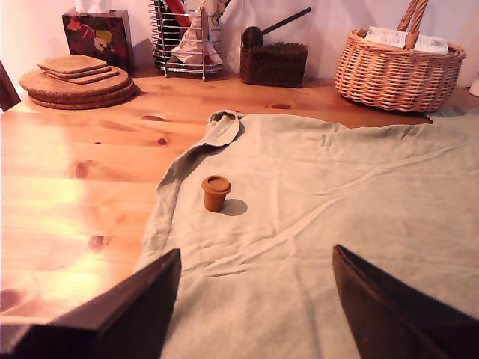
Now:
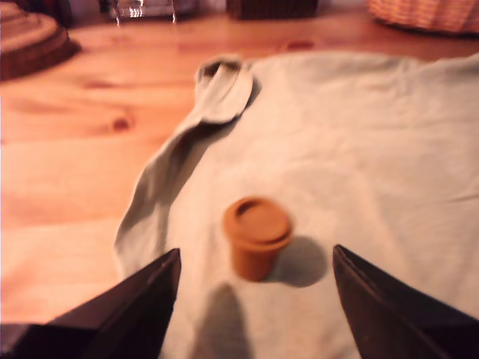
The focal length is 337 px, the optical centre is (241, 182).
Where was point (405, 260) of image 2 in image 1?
[279, 212]
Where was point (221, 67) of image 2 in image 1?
[224, 116]
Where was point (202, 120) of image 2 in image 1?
[205, 143]
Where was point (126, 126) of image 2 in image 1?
[165, 142]
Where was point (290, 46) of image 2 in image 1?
[273, 107]
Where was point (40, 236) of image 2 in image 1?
[122, 185]
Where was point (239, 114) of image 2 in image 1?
[228, 144]
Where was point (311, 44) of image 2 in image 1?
[288, 107]
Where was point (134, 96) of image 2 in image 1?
[171, 126]
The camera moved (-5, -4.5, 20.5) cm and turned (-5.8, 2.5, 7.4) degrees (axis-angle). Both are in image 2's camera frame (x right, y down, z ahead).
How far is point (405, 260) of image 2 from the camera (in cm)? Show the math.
Match in image 1: (279, 212)
Lens distortion: small
Without the rotation = (279, 212) rotated by (5.8, -2.5, -7.4) degrees = (265, 174)
Shift in x = 265 - 405 = -140 px
Pixels from centre = 265 - 241 = 24 px
Depth = (focal length · move right - pixels from centre · move ahead) / shift = (337 · (-5) - 24 · 20.5) / (-140) = (-1685 - 492) / (-140) = -2177 / (-140) = 15.6 cm
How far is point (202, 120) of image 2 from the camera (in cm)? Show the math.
Match in image 1: (205, 143)
Lens distortion: small
Without the rotation = (205, 143) rotated by (5.8, -2.5, -7.4) degrees = (182, 114)
Shift in x = 182 - 202 = -20 px
Pixels from centre = 182 - 241 = -59 px
Depth = (focal length · move right - pixels from centre · move ahead) / shift = (337 · (-5) - (-59) · 20.5) / (-20) = (-1685 - (-1209.5)) / (-20) = -475.5 / (-20) = 23.8 cm
